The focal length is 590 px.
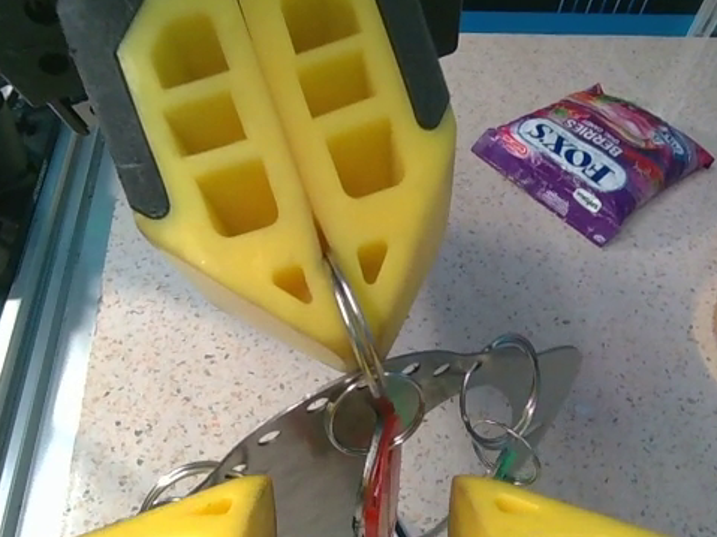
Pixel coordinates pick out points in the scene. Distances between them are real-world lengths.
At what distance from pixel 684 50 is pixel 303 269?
0.74m

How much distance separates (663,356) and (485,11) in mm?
505

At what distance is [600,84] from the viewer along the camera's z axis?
1.964ft

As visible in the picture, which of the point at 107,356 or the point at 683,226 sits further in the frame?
the point at 683,226

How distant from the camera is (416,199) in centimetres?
9.0

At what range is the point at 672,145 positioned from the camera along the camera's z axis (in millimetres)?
484

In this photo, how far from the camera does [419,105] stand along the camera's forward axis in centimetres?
9.0

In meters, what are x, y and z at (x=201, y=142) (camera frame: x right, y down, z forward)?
(-0.025, -0.020, 0.094)

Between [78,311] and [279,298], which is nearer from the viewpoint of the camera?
[279,298]

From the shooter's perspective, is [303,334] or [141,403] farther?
[141,403]

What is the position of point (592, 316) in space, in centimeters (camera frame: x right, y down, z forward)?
(15.5, 3.2, 38.9)

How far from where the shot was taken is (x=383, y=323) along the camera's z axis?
8.9 cm

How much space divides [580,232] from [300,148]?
1.297 ft

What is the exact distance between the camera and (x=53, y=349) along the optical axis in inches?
13.57

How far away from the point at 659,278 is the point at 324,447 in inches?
14.96

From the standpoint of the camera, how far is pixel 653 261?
1.412 feet

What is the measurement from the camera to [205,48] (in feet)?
0.31

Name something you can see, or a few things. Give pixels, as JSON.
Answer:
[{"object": "keys", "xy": [382, 477]}]
